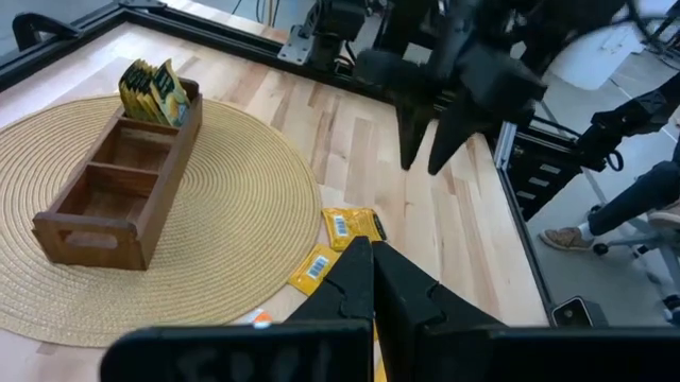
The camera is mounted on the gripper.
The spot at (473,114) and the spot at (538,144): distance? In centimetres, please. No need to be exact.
46 cm
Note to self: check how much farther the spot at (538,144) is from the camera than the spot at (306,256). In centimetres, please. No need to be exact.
32 cm
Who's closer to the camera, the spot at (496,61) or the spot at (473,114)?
The spot at (496,61)
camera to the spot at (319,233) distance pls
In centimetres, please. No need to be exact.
41 cm
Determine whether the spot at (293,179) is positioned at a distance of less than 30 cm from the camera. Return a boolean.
False
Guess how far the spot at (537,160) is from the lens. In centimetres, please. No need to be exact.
72 cm
